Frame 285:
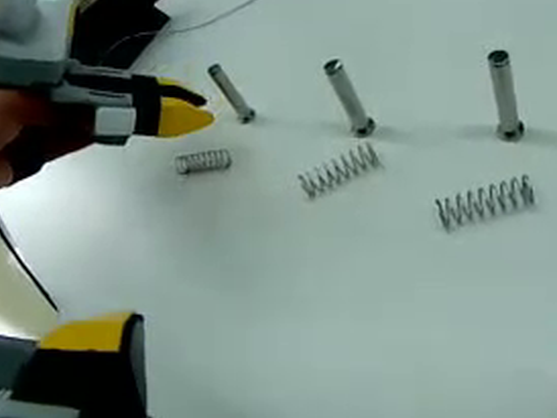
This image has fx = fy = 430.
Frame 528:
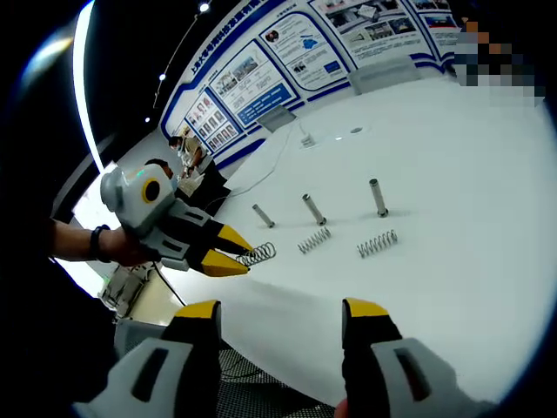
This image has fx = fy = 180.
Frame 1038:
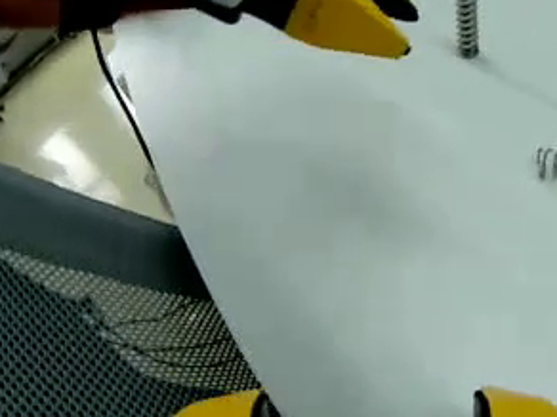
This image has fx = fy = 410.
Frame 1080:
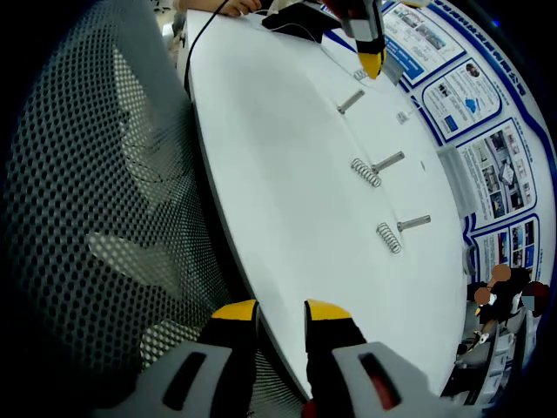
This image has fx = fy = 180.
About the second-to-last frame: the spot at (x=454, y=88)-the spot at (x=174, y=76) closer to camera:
the spot at (x=454, y=88)
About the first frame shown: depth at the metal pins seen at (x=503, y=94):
20.0 cm
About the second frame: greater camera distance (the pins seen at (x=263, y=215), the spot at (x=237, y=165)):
the spot at (x=237, y=165)
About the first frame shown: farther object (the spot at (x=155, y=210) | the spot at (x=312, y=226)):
the spot at (x=155, y=210)
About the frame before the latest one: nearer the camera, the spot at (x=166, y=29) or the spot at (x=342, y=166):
the spot at (x=342, y=166)
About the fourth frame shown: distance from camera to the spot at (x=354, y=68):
45.4 cm
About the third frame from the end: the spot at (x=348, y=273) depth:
20.6 cm
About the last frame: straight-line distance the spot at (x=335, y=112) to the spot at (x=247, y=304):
29.9 cm
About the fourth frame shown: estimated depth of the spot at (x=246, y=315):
8.6 cm
